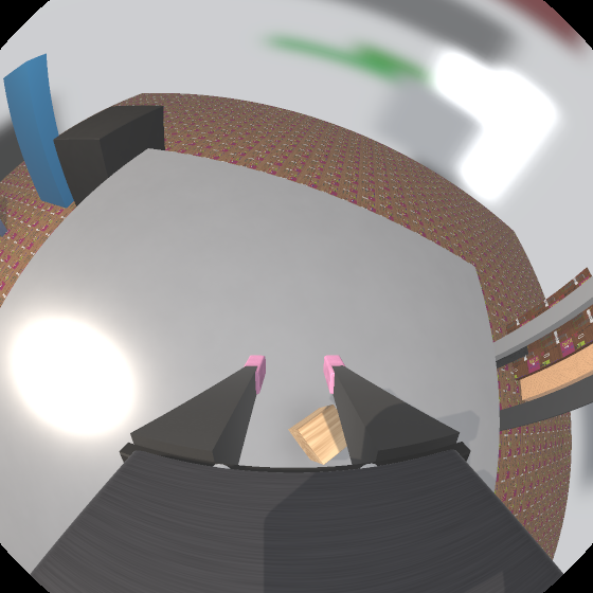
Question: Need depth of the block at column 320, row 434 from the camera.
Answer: From the viewpoint of this photo, the block at column 320, row 434 is 18.3 cm away.

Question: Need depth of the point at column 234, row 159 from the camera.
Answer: From the viewpoint of this photo, the point at column 234, row 159 is 203.7 cm away.

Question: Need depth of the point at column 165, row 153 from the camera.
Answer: From the viewpoint of this photo, the point at column 165, row 153 is 40.5 cm away.

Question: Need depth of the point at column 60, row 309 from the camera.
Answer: From the viewpoint of this photo, the point at column 60, row 309 is 20.0 cm away.

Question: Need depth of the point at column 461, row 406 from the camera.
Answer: From the viewpoint of this photo, the point at column 461, row 406 is 27.1 cm away.

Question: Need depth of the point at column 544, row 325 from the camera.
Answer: From the viewpoint of this photo, the point at column 544, row 325 is 85.1 cm away.

